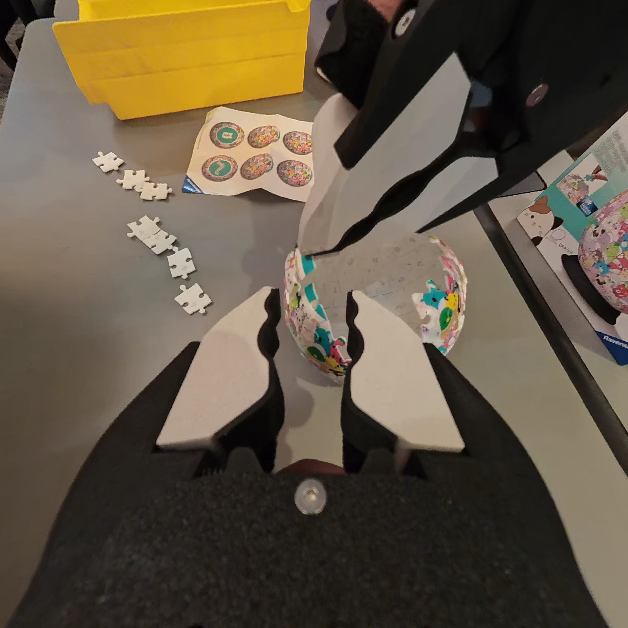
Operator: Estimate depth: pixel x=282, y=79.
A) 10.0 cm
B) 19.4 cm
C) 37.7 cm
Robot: C)
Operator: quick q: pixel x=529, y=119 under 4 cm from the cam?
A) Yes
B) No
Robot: B)
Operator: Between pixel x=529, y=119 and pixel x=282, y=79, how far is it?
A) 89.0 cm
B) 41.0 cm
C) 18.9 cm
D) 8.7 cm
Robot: B)
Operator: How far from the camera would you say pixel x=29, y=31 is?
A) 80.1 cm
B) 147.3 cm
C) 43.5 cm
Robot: C)
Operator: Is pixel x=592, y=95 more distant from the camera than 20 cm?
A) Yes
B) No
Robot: B)
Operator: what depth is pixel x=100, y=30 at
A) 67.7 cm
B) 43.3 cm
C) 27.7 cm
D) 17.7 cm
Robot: C)
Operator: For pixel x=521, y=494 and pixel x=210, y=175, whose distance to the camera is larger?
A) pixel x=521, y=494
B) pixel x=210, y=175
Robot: B)
